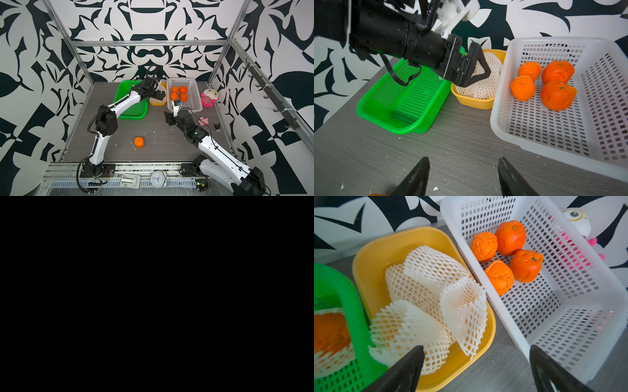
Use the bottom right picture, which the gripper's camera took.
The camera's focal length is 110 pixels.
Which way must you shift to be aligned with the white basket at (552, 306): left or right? right
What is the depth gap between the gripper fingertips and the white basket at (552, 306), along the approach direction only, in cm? 18
